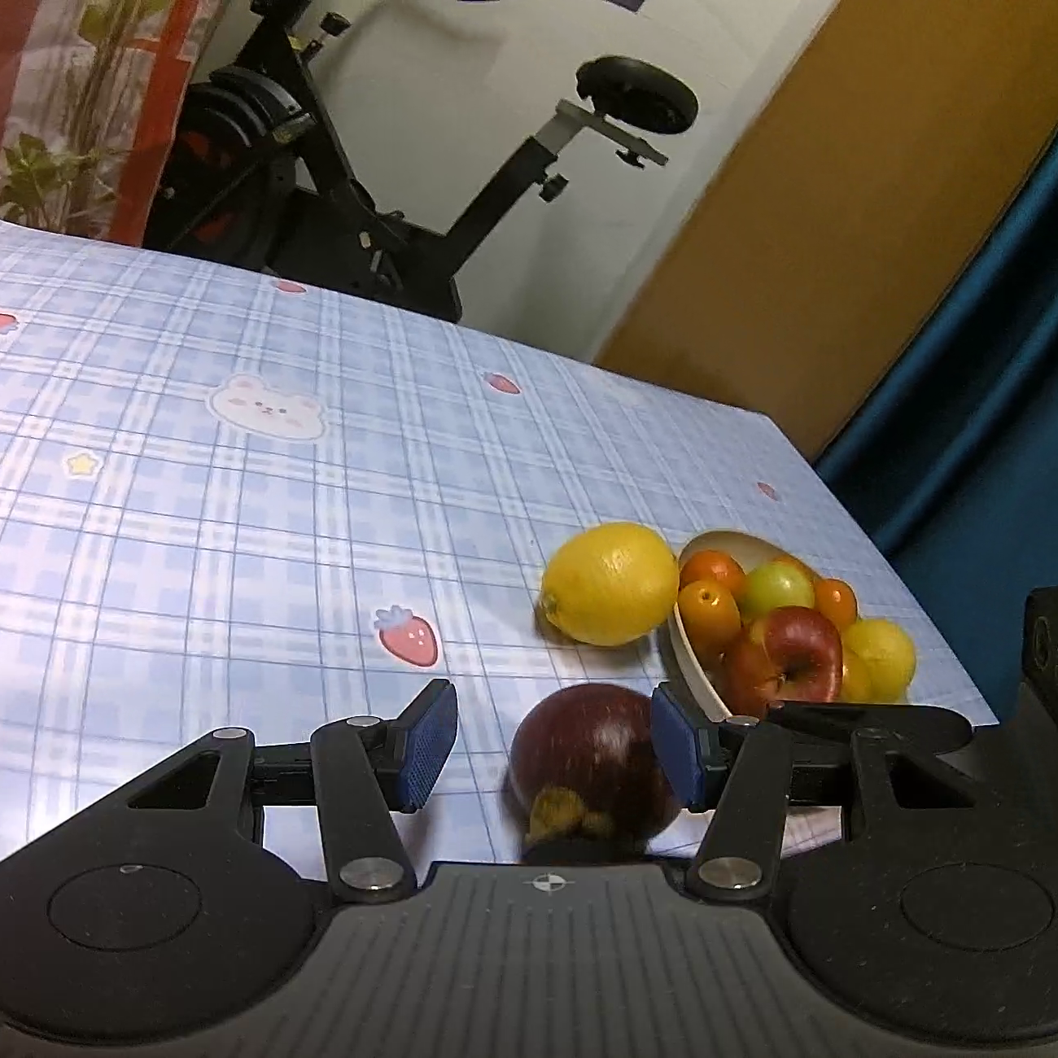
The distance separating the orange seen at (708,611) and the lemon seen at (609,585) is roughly 63 mm.
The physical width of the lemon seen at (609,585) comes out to 61 mm.
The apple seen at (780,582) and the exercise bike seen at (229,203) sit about 1170 mm from each other.
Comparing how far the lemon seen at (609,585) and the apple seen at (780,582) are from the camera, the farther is the apple.
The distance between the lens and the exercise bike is 913 mm.
